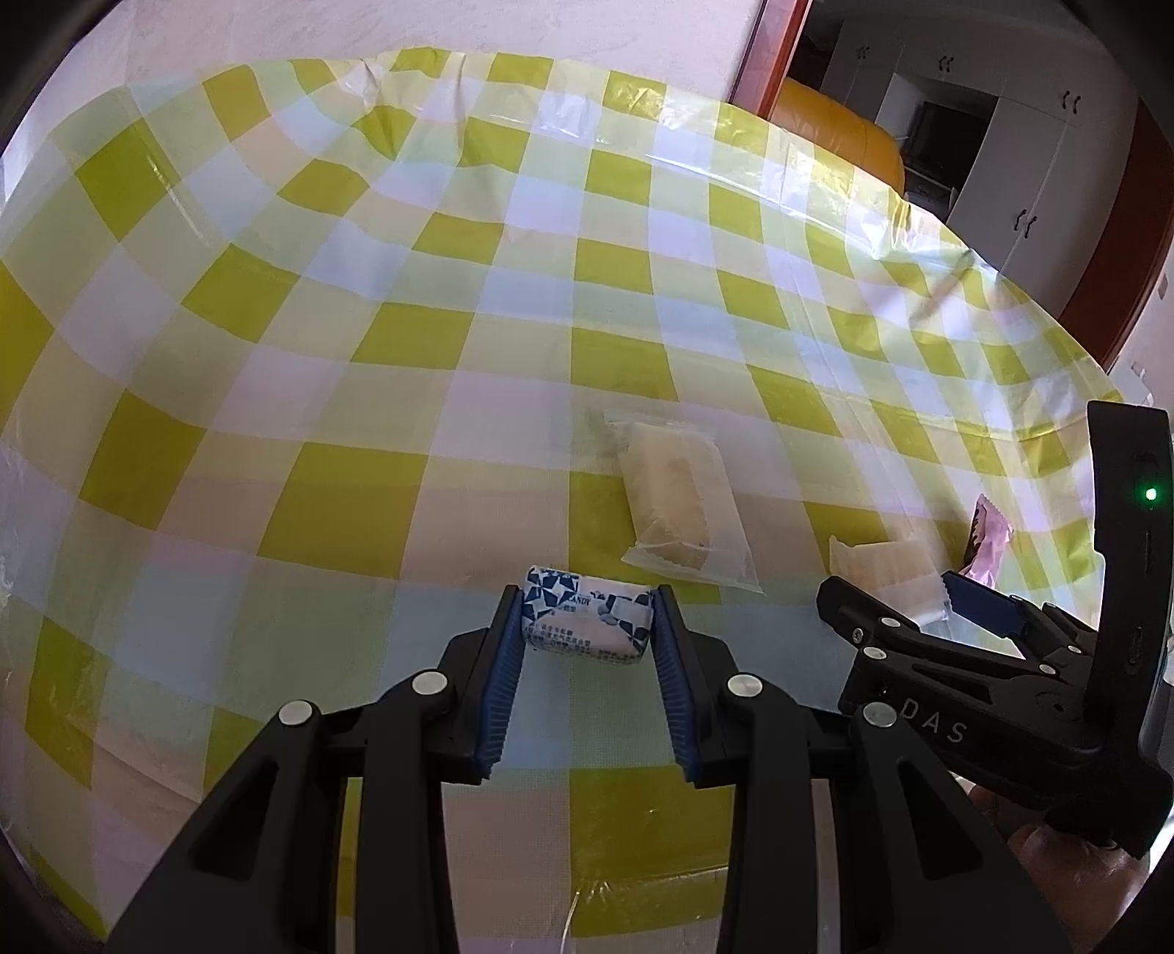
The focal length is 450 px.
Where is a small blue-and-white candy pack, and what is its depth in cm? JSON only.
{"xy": [577, 614], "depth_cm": 11.3}
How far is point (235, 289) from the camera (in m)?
0.172
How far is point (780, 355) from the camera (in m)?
0.287
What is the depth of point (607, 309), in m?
0.269
